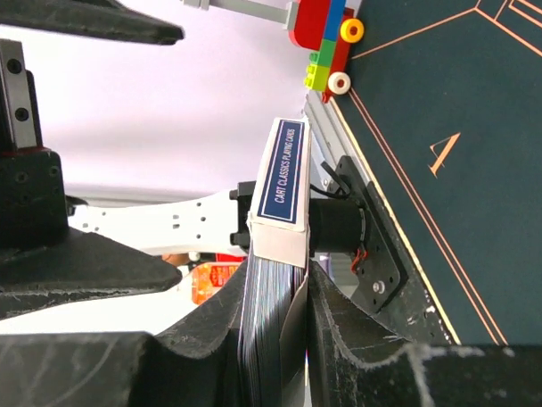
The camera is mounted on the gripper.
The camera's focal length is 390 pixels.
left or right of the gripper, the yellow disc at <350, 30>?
right
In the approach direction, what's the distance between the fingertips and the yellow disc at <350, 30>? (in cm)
42.5
